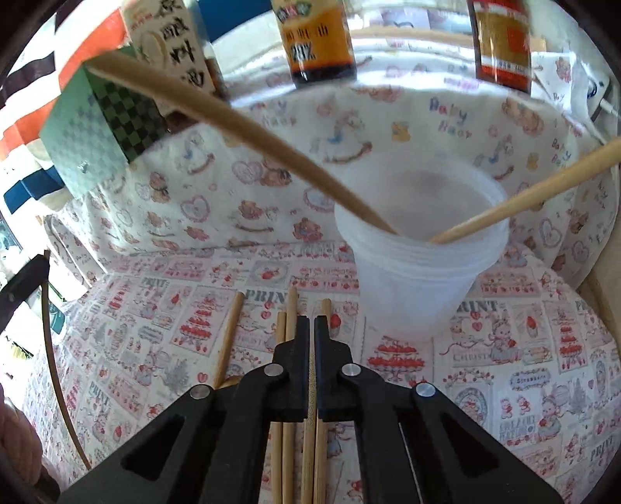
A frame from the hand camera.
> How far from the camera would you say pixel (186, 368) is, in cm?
About 17.4 centimeters.
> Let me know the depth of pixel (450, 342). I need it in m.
Roughly 0.148 meters.
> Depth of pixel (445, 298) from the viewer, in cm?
Estimated at 11.0 centimeters.
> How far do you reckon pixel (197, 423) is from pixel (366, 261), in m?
roughly 0.098 meters
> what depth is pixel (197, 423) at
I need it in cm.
I'd say 5.0 centimeters.
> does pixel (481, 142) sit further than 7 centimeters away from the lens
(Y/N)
Y
